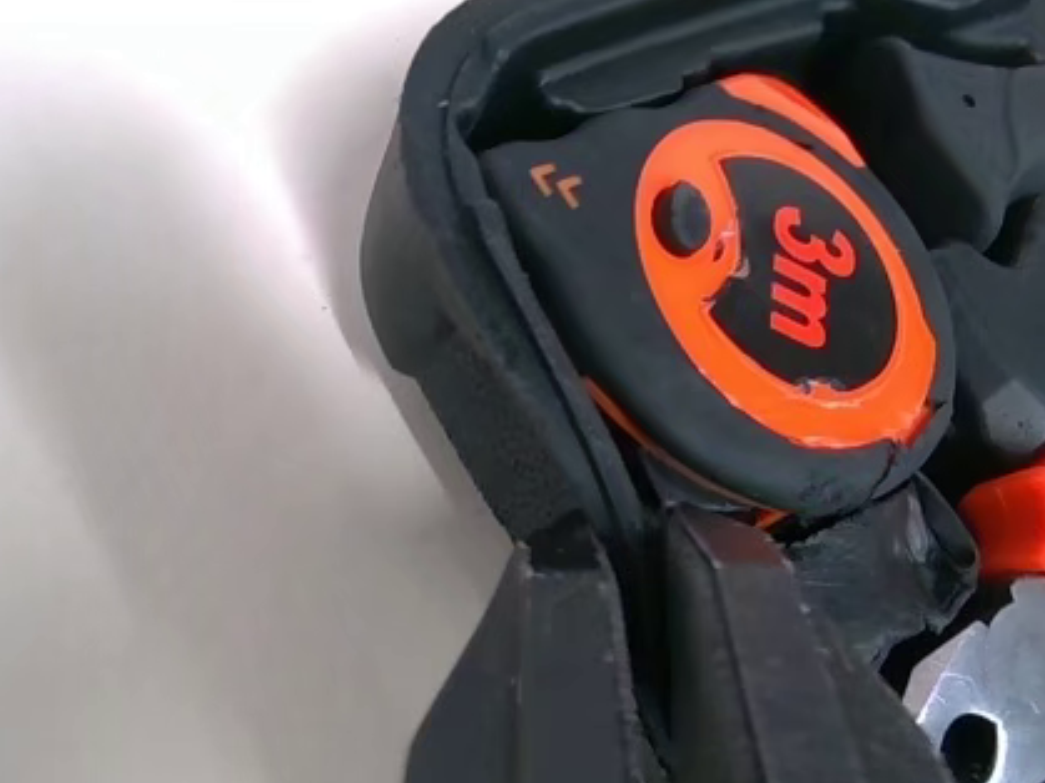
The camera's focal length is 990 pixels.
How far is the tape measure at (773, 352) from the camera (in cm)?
11.7
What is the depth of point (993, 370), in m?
0.125
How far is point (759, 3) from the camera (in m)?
0.131
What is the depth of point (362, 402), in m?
0.129
